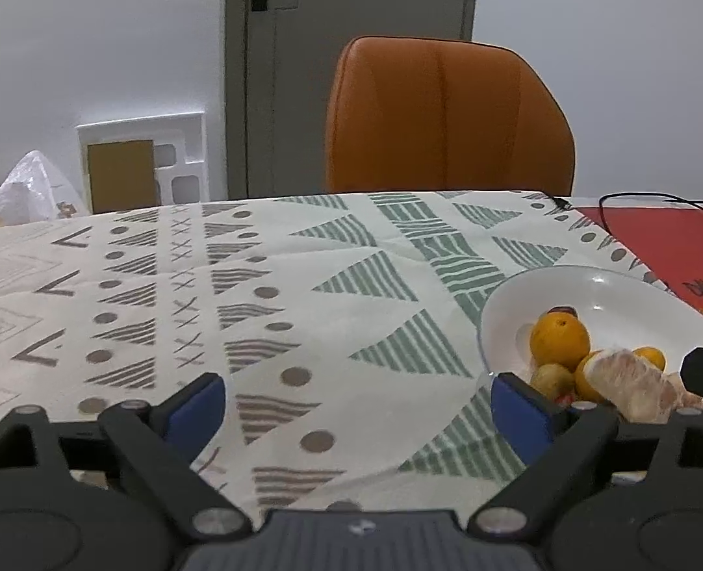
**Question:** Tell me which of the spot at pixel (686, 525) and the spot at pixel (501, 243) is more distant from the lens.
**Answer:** spot at pixel (501, 243)

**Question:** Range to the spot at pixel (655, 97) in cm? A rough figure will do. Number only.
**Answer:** 88

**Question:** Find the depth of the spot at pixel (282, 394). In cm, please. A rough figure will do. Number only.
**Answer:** 28

